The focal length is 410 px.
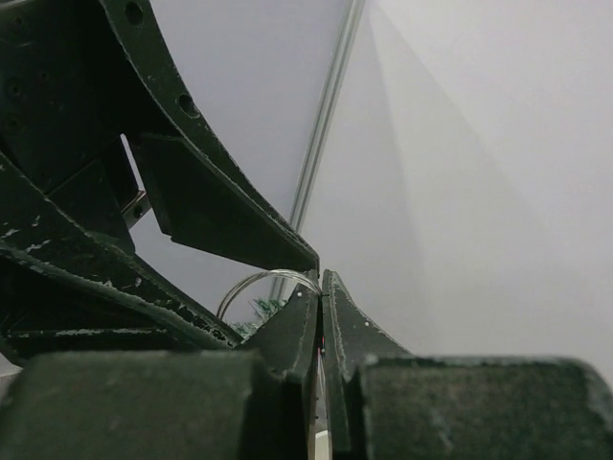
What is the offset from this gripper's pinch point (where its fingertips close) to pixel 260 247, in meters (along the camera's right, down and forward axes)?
(-0.024, -0.011, 0.015)

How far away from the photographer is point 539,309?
0.629m

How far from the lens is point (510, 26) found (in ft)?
2.234

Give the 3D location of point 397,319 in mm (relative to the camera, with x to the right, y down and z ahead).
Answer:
(191, 186, 850)

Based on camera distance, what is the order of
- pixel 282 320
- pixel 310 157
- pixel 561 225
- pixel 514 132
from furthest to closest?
pixel 310 157
pixel 514 132
pixel 561 225
pixel 282 320

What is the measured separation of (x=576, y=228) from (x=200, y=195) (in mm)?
619

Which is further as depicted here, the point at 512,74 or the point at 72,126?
the point at 512,74

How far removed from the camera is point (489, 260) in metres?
0.697

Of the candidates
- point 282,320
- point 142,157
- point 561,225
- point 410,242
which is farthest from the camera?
point 410,242

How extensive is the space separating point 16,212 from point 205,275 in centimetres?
96.9

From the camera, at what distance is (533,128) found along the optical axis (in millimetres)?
647

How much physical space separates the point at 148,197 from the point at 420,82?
77.5 cm

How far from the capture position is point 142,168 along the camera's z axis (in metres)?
0.161

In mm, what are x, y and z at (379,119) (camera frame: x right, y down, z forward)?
(164, -247, 916)

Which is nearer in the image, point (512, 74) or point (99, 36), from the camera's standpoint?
point (99, 36)

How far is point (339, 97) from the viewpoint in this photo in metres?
1.023

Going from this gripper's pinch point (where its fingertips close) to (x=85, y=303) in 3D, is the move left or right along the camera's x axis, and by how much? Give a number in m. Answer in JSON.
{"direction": "left", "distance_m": 0.072}

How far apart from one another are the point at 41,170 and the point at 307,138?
950 millimetres

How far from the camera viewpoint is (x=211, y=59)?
85.2 cm

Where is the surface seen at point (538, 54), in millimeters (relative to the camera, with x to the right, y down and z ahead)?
(373, -282, 643)

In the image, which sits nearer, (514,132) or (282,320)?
(282,320)

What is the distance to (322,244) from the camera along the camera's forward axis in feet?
3.464

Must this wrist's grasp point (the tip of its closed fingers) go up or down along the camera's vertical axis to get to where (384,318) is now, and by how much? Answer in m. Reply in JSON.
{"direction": "down", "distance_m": 0.172}

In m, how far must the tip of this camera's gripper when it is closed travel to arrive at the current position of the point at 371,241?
0.785

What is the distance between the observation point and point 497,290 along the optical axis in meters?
0.684

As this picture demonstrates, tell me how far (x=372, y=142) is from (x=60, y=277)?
0.877 meters

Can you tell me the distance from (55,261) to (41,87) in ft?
0.186
